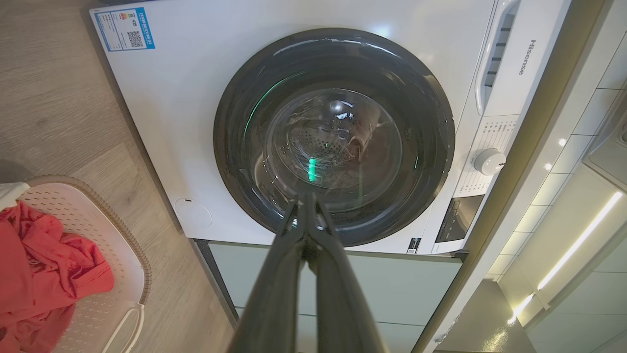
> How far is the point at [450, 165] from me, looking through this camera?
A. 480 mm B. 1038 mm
A. 480 mm
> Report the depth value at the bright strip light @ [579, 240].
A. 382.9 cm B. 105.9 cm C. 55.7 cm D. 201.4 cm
B. 105.9 cm
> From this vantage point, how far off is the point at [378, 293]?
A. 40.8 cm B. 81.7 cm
B. 81.7 cm
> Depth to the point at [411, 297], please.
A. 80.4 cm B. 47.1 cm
A. 80.4 cm
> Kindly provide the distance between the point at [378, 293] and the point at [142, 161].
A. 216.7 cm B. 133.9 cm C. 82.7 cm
C. 82.7 cm
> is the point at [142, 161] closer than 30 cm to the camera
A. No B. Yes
A. No
